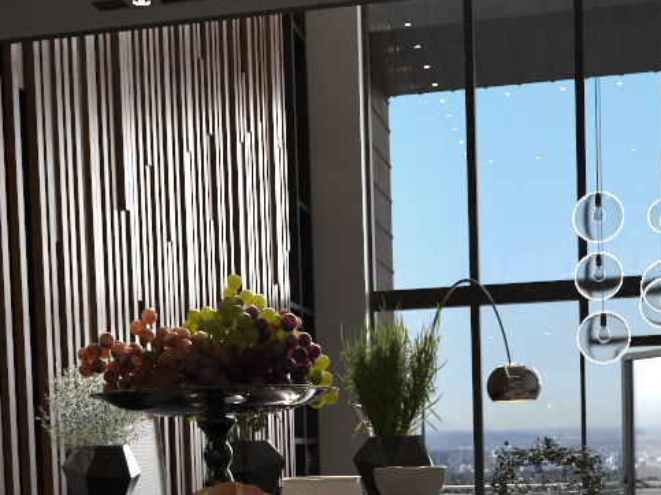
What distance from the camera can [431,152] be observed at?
1012 cm

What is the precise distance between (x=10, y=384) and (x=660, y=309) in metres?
2.93

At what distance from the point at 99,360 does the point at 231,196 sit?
18.2ft

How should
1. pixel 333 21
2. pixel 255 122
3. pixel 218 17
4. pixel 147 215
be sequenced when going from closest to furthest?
pixel 218 17
pixel 147 215
pixel 255 122
pixel 333 21

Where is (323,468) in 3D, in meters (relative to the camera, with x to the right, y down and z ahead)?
(-0.06, 1.77, 9.64)

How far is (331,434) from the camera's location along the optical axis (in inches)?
381

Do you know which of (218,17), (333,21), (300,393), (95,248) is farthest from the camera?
(333,21)

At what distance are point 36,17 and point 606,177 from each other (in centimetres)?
651

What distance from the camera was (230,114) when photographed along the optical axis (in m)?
7.38

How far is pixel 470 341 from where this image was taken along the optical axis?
32.2ft

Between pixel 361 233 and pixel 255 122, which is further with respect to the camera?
pixel 361 233

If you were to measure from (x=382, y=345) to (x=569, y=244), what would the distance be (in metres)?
7.94

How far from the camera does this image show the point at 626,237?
9669mm

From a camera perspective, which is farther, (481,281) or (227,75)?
(481,281)

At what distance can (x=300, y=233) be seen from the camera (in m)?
9.93

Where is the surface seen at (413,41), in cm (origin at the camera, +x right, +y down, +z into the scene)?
(68, -161, 1029)

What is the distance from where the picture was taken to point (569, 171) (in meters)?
9.85

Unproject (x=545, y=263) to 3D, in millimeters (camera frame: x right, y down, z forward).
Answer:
(1717, 133, 9779)

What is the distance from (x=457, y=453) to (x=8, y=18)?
21.1 ft

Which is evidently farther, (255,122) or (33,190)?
(255,122)

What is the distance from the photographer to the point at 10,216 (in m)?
4.51

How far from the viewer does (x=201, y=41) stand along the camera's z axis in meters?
6.97

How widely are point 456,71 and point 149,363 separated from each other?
871cm
